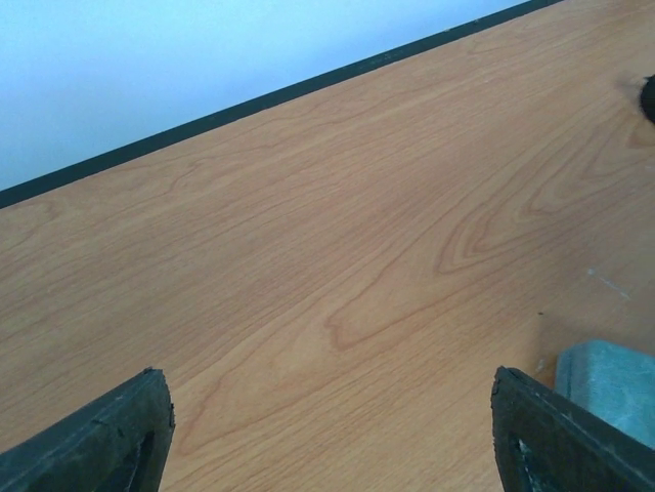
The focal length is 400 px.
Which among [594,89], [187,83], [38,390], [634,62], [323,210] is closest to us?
[38,390]

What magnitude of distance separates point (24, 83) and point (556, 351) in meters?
0.393

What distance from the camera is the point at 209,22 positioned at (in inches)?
11.58

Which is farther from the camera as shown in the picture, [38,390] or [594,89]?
[594,89]

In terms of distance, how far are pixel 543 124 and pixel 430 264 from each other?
196 mm

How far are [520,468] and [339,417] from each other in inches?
6.39

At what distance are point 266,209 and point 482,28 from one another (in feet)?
1.112

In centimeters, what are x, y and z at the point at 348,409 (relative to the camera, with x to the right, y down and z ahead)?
(1.4, 9.6, 23.6)

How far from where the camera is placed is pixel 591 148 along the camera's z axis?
357 millimetres

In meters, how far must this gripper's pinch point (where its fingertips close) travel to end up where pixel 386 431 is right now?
0.159

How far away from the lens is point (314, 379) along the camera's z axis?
24.3 centimetres

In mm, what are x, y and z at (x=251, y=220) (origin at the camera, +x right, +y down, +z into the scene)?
(-53, -19, 292)

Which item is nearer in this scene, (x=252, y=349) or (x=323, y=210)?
(x=252, y=349)

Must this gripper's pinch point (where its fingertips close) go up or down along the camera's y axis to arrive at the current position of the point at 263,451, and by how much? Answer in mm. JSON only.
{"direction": "down", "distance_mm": 79}

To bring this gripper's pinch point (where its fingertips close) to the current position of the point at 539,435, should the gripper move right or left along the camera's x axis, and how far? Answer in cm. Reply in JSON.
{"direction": "right", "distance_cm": 4.0}

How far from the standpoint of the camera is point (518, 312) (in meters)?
0.275

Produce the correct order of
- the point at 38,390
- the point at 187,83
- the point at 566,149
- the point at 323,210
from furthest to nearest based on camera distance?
the point at 566,149 > the point at 187,83 > the point at 323,210 > the point at 38,390

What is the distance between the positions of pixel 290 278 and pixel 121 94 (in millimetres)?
191

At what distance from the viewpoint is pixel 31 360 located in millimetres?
234

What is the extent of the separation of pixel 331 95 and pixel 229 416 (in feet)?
0.901

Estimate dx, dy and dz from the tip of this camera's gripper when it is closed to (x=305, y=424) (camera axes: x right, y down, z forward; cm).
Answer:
(-1.2, 6.7, 13.5)

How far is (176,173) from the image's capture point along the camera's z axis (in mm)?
306

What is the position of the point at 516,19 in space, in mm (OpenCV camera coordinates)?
(217, -256, 447)

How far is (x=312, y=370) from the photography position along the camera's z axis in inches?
9.64

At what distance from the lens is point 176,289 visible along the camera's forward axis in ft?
0.861

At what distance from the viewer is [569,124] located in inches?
14.55

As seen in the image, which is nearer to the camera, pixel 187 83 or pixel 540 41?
pixel 187 83
